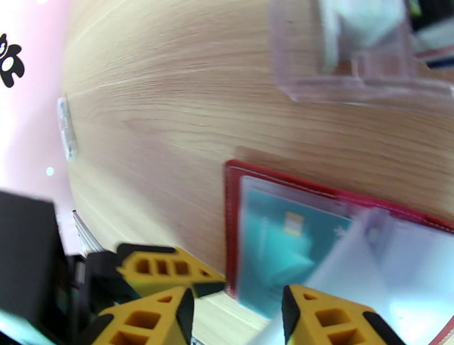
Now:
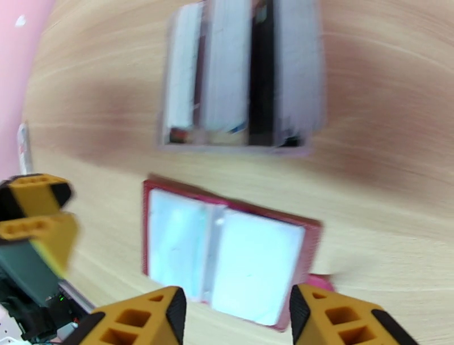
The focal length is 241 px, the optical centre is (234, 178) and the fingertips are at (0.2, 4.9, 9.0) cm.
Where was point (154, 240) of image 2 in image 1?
[250, 259]
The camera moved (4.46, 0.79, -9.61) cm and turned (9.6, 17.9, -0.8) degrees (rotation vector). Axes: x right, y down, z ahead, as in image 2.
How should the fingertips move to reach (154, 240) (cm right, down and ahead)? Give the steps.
Match in image 1: (250, 259)
Lens distortion: small
Corrected for the turn = (250, 259) rotated by (-9.6, -17.9, 0.8) degrees = (170, 310)
Disparity in y = 310 - 240 = 70 px
Pixels from centre = 310 - 178 = 132 px
Depth = (focal length * move down - pixels from centre * move ahead) / disparity = (241 * 0.79 - 132 * (-9.61)) / 70 = (190.39 - (-1268.52)) / 70 = 1458.91 / 70 = 20.8 cm
Right of the camera ~ -7.5 cm
Down from the camera ~ 5.8 cm
From the fingertips = (right, down, depth) - fingertips = (-7.5, 5.8, 20.8) - (0.2, 4.9, 9.0) = (-7.7, 0.9, 11.8) cm
If I closed now, would that point be between the fingertips? no
